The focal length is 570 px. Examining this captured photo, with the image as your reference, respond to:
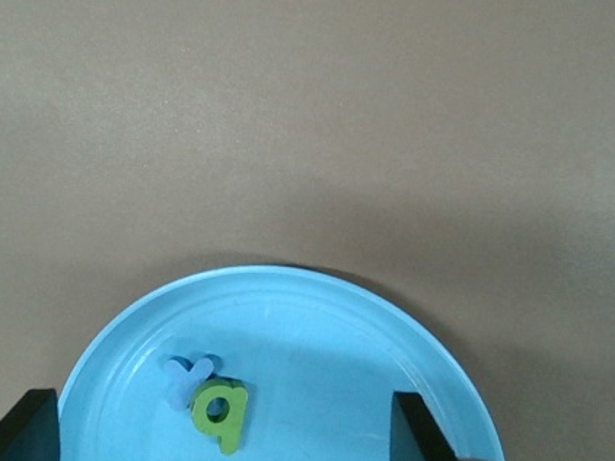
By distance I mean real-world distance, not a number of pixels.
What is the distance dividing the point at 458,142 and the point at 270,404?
146 mm

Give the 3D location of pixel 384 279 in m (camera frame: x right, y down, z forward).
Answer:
(0.034, 0.022, 0.260)

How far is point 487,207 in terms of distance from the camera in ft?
0.835

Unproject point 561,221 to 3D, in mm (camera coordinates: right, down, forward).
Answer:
(109, -4, 253)

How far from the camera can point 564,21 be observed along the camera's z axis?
0.806 feet

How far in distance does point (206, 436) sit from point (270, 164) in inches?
5.20

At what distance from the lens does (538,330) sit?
0.257 m

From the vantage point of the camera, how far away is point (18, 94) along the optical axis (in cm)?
26.3

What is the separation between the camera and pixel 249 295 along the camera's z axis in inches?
10.07

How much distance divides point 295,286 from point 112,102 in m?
0.122

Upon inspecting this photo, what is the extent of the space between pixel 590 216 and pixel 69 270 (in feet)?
0.788

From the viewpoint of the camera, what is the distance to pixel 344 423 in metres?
0.263

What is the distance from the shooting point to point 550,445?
261 mm

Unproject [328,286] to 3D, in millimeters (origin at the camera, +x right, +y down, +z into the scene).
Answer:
(8, 23, 240)

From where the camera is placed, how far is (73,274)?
0.883ft

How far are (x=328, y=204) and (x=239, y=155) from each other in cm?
4.7

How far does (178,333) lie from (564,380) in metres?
0.173

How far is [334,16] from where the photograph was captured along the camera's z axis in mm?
251
